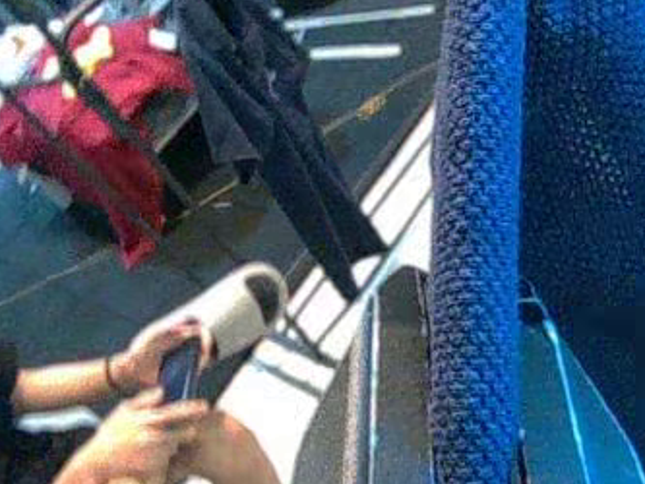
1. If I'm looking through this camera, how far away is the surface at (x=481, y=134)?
0.074 m
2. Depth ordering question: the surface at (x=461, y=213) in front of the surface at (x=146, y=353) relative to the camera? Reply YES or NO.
YES
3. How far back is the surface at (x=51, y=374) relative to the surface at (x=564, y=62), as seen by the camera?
1.077 m
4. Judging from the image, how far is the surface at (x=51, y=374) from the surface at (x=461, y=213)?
1.177 m
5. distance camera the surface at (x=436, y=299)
0.073 m
